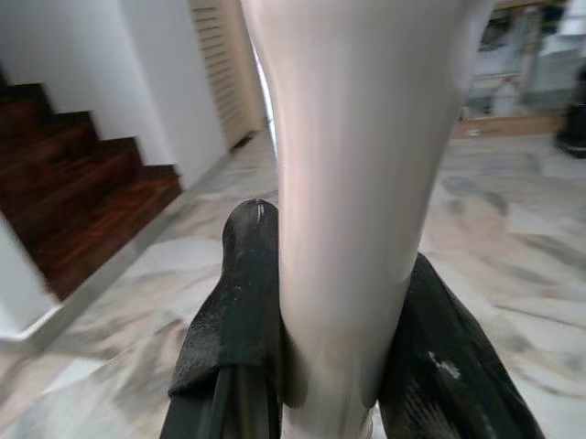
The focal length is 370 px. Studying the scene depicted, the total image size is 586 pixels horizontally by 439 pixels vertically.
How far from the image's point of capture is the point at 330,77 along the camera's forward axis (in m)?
0.05

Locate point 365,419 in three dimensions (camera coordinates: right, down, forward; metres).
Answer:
(0.014, 0.042, 0.076)

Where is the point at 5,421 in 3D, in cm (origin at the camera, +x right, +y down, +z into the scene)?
(-79.8, 56.0, 101.4)

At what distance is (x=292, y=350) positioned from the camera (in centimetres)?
6.5

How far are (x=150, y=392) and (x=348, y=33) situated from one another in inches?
45.87

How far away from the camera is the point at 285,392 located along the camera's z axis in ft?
0.23

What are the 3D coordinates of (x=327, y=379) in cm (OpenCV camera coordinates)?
(0.5, 2.8, 6.4)

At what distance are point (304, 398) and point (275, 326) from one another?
0.02m

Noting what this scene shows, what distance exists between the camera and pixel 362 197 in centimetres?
6.0

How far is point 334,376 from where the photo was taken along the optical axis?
0.06 m

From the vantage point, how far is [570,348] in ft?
3.07

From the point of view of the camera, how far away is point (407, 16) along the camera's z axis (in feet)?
0.15

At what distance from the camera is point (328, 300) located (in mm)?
57

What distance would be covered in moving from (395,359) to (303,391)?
18 millimetres

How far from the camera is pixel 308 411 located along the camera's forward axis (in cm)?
7.1

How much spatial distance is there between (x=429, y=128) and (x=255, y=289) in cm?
4.0
